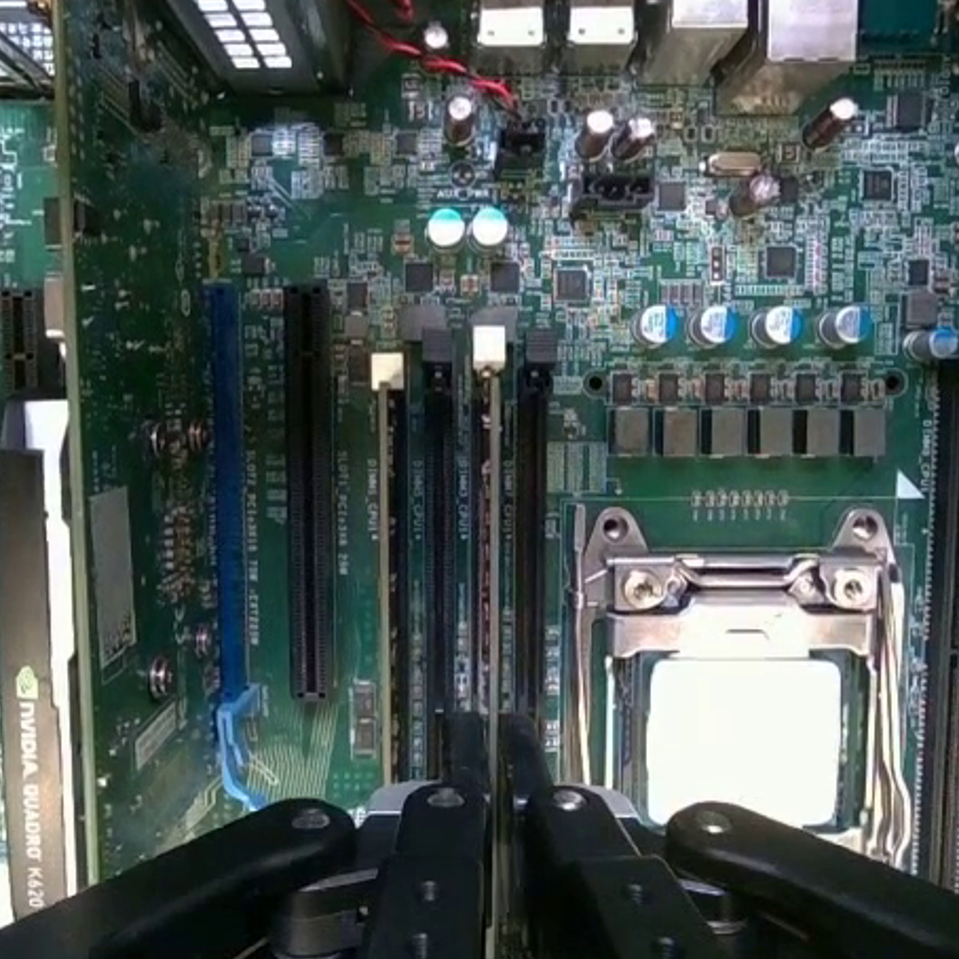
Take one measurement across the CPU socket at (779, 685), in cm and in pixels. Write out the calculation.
Actual size ≈ 7.2 cm
Edges: (579, 685), (903, 685)
Size in pixels = 903 − 579 = 324 px
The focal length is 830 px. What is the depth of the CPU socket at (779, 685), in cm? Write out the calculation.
Depth = focal length × actual size ÷ size in pixels = 830 × 7.2 ÷ 324 = 18.4 cm
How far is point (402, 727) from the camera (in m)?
0.188
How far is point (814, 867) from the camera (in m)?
0.093
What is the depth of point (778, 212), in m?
0.181
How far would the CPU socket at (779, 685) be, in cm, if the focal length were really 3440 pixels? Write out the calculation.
Depth = focal length × actual size ÷ size in pixels = 3440 × 7.2 ÷ 324 = 76.4 cm
